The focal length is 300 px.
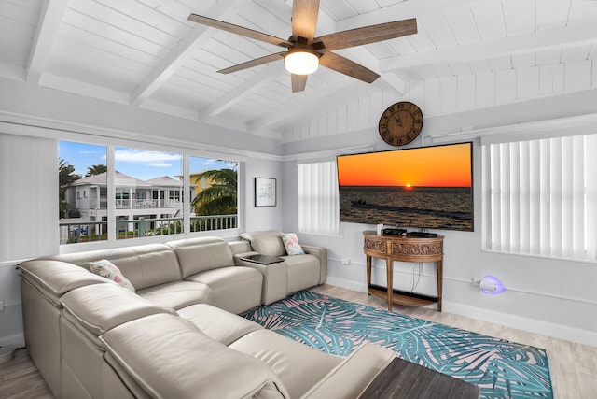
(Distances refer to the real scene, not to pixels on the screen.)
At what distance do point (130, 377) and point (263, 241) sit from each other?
3.47 m

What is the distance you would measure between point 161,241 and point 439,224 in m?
3.51

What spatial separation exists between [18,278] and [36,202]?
718 mm

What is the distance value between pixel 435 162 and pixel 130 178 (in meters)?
3.75

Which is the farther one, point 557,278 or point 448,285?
point 448,285

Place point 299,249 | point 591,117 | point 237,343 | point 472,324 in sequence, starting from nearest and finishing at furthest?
point 237,343, point 591,117, point 472,324, point 299,249

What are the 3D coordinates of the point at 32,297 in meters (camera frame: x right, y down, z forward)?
(-2.04, 0.75, 2.29)

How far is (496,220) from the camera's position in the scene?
11.0 feet

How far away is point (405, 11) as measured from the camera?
7.64 ft

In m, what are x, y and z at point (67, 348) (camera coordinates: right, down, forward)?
(-1.27, 0.81, 1.64)

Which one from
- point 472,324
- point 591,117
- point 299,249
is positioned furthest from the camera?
point 299,249

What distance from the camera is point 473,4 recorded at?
2.31 m

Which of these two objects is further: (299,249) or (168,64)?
(299,249)

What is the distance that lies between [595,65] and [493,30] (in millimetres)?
1153

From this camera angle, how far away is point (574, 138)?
293 centimetres

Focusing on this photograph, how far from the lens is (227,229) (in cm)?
470

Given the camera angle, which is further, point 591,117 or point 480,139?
point 480,139

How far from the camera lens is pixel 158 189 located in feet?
13.1

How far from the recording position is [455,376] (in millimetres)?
2350

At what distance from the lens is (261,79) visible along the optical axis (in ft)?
11.3

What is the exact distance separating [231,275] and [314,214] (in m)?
2.01

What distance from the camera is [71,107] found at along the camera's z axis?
308cm

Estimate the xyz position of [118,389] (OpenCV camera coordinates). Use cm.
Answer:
(-67, 70, 111)
